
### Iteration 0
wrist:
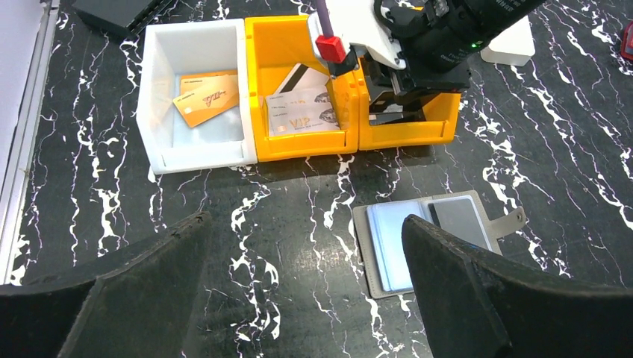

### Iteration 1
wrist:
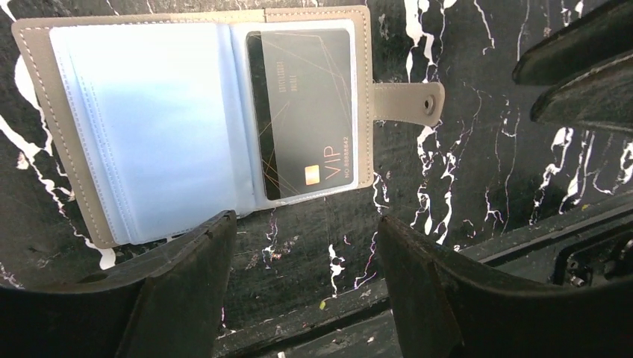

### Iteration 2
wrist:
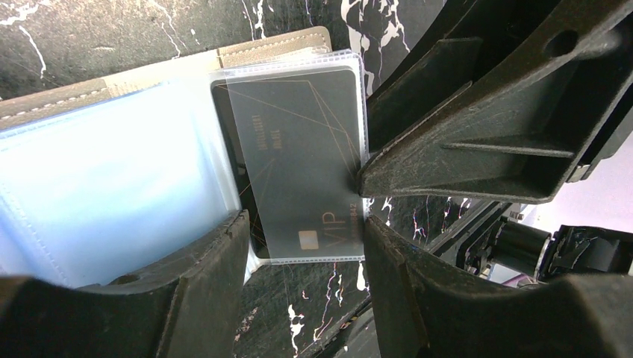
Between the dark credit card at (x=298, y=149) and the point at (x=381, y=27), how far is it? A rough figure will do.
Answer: approx. 109 mm
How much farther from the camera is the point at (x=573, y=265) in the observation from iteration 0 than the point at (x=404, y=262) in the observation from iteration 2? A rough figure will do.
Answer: 279 mm
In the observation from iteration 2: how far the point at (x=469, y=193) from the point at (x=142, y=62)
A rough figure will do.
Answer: approx. 134 mm
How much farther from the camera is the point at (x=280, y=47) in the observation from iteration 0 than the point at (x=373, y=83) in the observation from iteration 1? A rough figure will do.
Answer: 249 mm
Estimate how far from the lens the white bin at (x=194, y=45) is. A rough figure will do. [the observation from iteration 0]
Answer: approx. 421 mm
